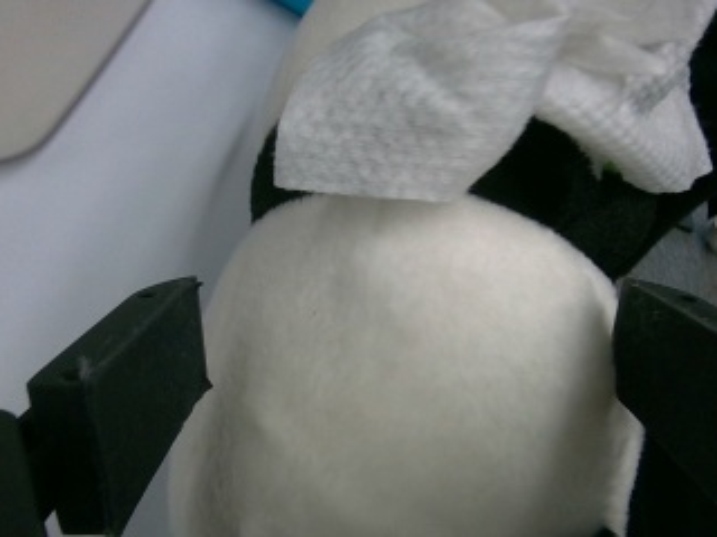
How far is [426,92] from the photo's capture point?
0.318 feet

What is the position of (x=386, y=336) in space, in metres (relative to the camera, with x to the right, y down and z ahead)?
(0.006, 0.015, 0.108)

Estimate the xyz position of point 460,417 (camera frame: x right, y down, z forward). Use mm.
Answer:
(22, 32, 105)

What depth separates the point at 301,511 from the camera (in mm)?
112

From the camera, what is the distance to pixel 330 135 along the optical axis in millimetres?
101

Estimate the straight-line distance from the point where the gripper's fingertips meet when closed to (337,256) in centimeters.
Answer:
1.9

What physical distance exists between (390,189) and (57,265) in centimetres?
17.8

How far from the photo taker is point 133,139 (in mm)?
253

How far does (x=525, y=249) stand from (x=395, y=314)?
0.034 m

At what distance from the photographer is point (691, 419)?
70 millimetres

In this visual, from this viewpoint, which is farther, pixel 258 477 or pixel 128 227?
pixel 128 227

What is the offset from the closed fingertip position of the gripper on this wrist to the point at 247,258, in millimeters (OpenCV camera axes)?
(-40, -10, 17)

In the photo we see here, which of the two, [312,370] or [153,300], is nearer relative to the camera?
[153,300]

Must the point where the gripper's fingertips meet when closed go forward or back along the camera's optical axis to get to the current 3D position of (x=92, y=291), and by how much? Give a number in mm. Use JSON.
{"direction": "forward", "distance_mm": 97}

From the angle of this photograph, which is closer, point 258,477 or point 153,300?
point 153,300

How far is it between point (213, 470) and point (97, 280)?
0.128 metres

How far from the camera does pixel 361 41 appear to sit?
0.106m

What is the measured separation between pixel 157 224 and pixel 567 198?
182 millimetres

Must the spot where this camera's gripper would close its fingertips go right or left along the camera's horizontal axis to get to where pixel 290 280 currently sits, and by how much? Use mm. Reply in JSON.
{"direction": "left", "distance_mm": 27}

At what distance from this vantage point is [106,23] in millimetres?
257

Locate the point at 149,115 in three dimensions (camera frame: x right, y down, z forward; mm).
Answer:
(-113, -83, 262)

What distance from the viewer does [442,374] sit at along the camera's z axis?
4.15 inches

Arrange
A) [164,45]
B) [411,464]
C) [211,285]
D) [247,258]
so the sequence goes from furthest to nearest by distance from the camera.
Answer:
[164,45], [211,285], [247,258], [411,464]

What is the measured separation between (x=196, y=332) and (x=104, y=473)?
0.033 metres

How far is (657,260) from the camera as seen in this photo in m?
1.351

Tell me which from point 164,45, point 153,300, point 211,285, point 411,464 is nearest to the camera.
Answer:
point 153,300
